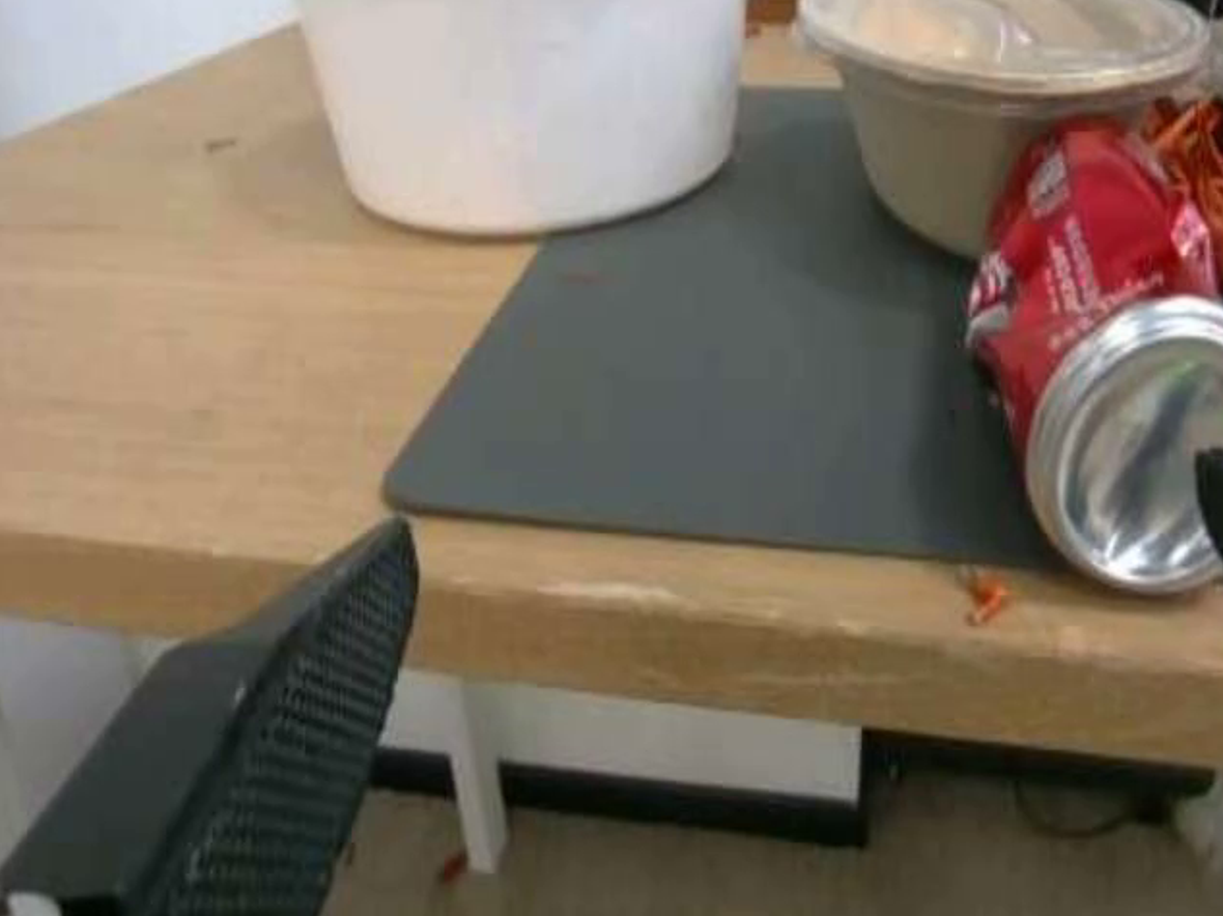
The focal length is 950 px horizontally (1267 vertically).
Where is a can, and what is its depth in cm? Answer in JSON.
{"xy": [1125, 370], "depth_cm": 19.7}
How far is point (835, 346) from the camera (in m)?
0.318
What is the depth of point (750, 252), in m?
0.382
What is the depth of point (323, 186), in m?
0.460
